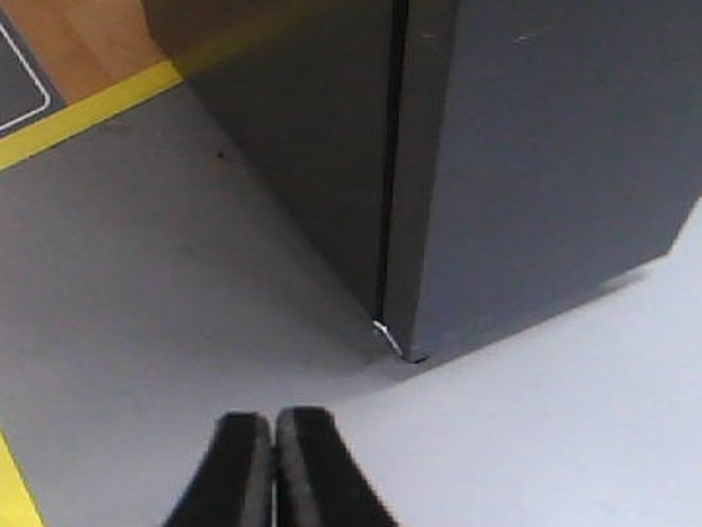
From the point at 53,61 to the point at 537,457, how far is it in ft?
3.012

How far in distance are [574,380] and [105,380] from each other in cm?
57.6

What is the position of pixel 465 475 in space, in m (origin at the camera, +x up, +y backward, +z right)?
(-0.243, -1.134, 0.130)

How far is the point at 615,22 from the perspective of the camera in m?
0.805

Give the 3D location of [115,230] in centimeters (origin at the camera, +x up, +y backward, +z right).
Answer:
(4.5, -130.0, -32.5)

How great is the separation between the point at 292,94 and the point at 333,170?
0.309 feet

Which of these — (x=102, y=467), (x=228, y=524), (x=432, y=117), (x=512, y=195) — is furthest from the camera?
(x=102, y=467)

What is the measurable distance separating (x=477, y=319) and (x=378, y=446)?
0.190 metres

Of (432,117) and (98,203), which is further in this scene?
(98,203)

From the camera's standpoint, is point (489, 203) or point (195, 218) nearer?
point (489, 203)

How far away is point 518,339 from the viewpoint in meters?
1.218

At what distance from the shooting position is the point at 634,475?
1.138 m

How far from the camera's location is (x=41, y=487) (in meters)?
1.132

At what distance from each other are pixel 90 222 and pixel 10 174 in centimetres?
15.6

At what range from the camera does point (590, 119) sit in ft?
3.004

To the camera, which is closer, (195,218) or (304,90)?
(304,90)

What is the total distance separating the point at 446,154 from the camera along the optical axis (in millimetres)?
813

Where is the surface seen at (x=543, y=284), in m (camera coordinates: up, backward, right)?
(-0.025, -1.197, 0.233)

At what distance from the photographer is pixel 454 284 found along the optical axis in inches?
40.71

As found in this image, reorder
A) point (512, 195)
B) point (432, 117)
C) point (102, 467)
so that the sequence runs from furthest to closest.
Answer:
1. point (102, 467)
2. point (512, 195)
3. point (432, 117)

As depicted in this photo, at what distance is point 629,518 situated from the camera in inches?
43.84

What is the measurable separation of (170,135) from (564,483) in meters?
0.709

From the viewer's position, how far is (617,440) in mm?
1157
